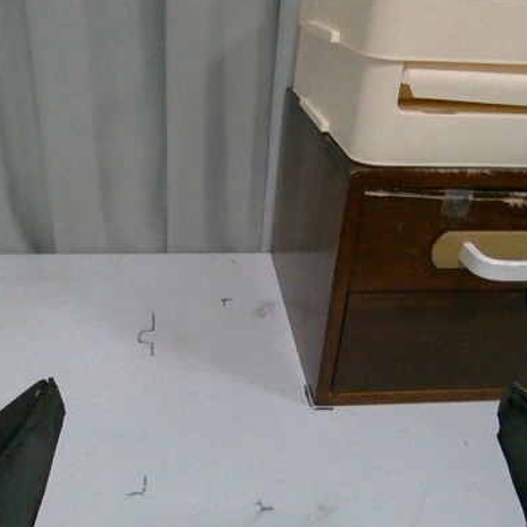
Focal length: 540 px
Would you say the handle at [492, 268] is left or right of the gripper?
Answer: Right, I think.
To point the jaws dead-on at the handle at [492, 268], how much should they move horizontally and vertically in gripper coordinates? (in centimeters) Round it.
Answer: It's 18 centimeters right and 11 centimeters down.
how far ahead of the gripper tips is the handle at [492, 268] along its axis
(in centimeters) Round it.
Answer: 24 centimeters along the approach axis.
